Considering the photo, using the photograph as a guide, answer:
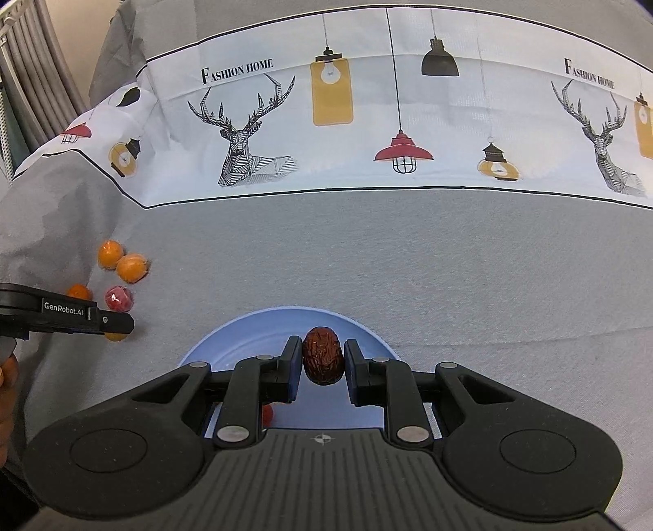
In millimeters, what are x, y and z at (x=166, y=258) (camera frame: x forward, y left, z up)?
(349, 199, 19)

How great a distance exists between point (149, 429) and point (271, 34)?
1.722ft

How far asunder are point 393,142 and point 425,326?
0.900 ft

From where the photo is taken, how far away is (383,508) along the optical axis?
3.7 cm

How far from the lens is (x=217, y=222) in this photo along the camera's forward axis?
377 millimetres

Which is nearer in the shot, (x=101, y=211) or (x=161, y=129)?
(x=101, y=211)

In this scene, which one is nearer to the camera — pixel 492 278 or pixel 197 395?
pixel 197 395

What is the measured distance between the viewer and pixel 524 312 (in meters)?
0.23

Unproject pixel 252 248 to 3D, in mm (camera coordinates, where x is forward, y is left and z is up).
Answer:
(335, 81, 28)

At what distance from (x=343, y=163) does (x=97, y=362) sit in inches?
15.87

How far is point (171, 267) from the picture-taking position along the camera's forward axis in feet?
1.11

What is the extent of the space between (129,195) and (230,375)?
46.1 cm

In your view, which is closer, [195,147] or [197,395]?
[197,395]

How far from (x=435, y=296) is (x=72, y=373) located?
411 mm

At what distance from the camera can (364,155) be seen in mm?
401

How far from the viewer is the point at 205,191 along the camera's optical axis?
1.402 feet

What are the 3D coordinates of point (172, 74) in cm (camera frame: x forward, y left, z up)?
(40.9, 27.1, 35.4)

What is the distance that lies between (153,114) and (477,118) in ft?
1.82

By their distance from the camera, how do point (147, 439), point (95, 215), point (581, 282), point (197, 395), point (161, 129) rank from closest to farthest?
point (147, 439), point (197, 395), point (581, 282), point (95, 215), point (161, 129)

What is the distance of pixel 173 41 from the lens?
1.220ft

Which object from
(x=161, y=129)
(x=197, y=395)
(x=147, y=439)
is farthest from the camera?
(x=161, y=129)

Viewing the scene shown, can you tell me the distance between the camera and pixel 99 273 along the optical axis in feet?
1.17

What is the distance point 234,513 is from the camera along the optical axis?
35mm
